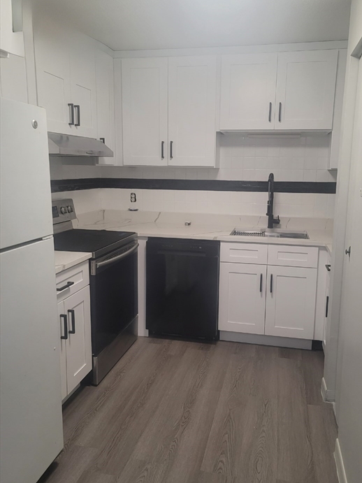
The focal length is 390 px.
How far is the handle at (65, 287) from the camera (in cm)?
217.6
